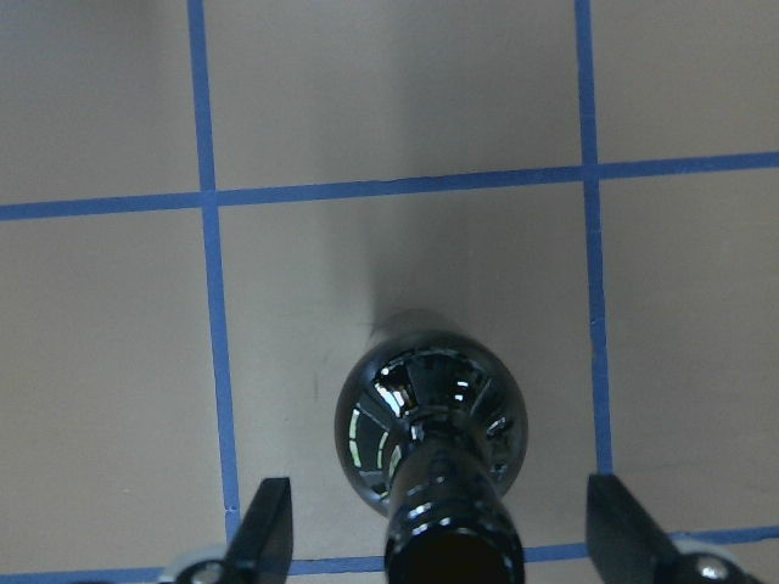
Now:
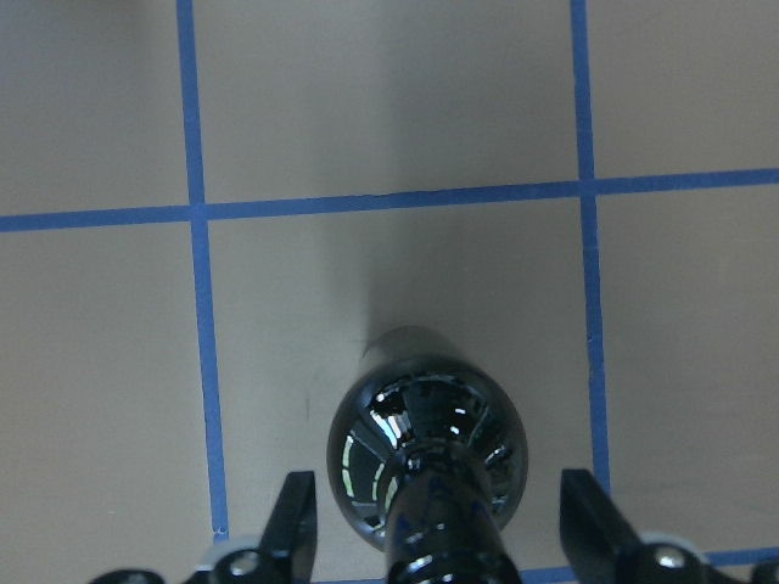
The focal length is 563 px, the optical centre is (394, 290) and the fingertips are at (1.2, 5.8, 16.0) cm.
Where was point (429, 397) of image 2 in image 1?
[432, 369]
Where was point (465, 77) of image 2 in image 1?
[470, 64]
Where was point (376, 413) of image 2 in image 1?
[381, 385]
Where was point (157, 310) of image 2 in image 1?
[169, 295]
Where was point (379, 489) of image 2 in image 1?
[383, 457]
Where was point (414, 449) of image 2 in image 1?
[417, 416]
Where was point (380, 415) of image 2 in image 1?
[385, 388]
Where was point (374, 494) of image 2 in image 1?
[379, 462]
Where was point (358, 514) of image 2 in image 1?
[365, 482]
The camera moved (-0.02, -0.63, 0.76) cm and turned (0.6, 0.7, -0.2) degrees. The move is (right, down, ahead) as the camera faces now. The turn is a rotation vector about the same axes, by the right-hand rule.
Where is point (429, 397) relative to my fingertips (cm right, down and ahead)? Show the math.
Match in image 1: (432, 369)
Lens distortion: small
With the camera's turn undone = (432, 369) rotated by (-0.6, -0.7, 0.2) degrees = (425, 375)
Parallax in y = 375 - 397 = -22 px
Pixels from centre = 375 - 290 = 85 px
Depth = (focal length * move down - pixels from centre * move ahead) / parallax = (563 * (-0.63) - 85 * 0.76) / (-22) = (-354.69 - 64.6) / (-22) = -419.29 / (-22) = 19.1 cm
Right of the camera = (x - centre x) * depth / focal length = (429 - 394) * 19.1 / 563 = 1.2 cm
Down from the camera = (y - centre y) * depth / focal length = (397 - 290) * 19.1 / 563 = 3.6 cm
From the fingertips = (right, down, depth) - fingertips = (1.2, 3.6, 19.1) - (1.2, 5.8, 16.0) = (0.0, -2.2, 3.1) cm
If I closed now, would that point be between the fingertips? no
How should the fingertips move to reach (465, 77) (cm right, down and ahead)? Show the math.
Match in image 1: (470, 64)
Lens distortion: small
With the camera's turn undone = (470, 64) rotated by (-0.6, -0.7, 0.2) degrees = (463, 71)
Parallax in y = 71 - 77 = -6 px, too small to triangulate
Estimated depth ~ 34.7 cm
Right of the camera = (x - centre x) * depth / focal length = (465 - 394) * 34.7 / 563 = 4.4 cm
Down from the camera = (y - centre y) * depth / focal length = (77 - 290) * 34.7 / 563 = -13.1 cm
From the fingertips = (right, down, depth) - fingertips = (4.4, -13.1, 34.7) - (1.2, 5.8, 16.0) = (3.2, -18.9, 18.7) cm
If I closed now, would that point be between the fingertips? no
